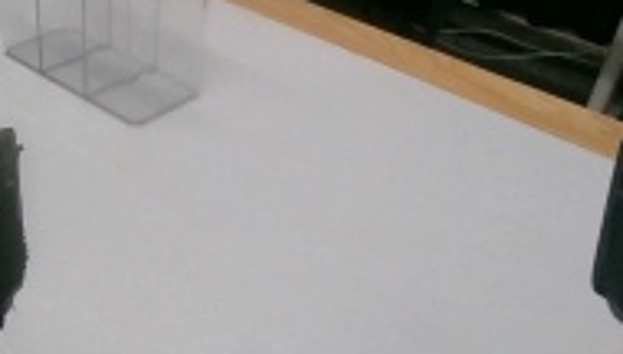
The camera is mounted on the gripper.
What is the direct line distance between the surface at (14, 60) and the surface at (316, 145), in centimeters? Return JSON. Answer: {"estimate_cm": 20}
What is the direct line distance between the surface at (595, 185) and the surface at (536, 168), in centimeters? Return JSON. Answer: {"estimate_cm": 3}
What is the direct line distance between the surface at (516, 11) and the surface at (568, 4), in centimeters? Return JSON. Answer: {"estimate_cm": 14}
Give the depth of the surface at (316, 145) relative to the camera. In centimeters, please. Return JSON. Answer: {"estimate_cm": 41}
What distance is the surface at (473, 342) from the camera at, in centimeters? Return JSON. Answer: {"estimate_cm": 31}
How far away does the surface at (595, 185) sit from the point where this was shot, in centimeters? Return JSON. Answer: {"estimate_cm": 42}
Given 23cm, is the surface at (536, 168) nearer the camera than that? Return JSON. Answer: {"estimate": false}
